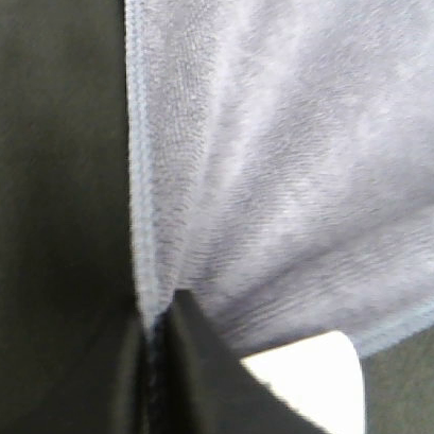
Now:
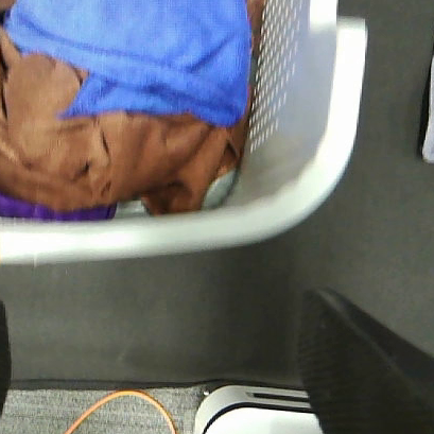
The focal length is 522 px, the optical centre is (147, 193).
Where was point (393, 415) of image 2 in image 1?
on the gripper
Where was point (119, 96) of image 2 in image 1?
out of view
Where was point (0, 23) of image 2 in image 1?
out of view
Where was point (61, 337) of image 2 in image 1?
out of view
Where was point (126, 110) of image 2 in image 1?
out of view
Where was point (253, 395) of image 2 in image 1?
out of view
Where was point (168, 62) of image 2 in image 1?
out of view
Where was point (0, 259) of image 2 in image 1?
out of view
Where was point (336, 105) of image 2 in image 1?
out of view
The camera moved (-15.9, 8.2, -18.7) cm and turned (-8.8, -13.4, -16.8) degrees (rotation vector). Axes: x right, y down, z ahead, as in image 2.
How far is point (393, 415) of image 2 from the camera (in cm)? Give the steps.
In image 1: it moves with the camera, so can't triangulate
Estimated depth: about 8.1 cm
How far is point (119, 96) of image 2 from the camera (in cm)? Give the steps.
In image 1: out of view, so can't triangulate
Estimated depth: about 30.4 cm
